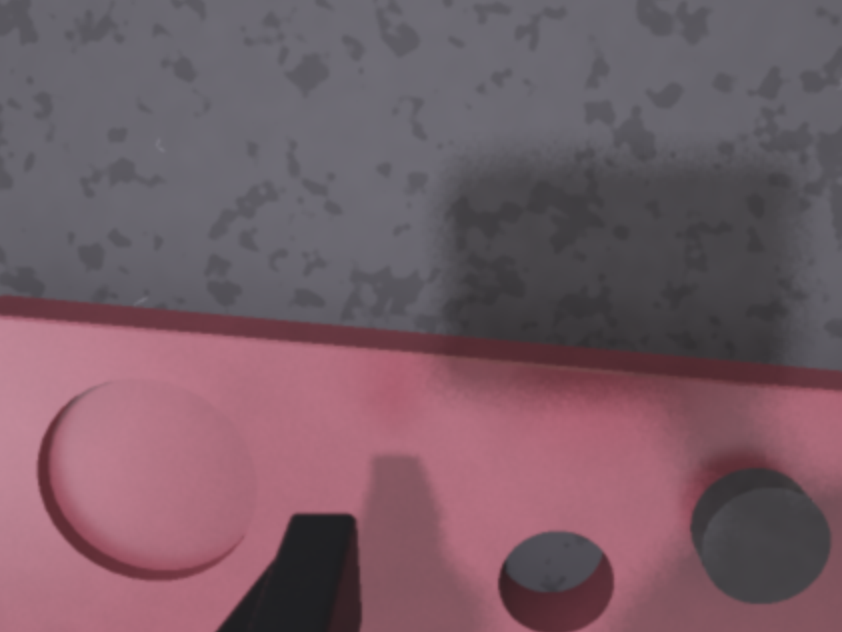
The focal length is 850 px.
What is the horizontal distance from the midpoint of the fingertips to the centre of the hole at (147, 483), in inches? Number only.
4

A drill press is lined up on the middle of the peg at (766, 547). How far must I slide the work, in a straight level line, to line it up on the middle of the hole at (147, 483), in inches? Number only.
4

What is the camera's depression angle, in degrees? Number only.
76

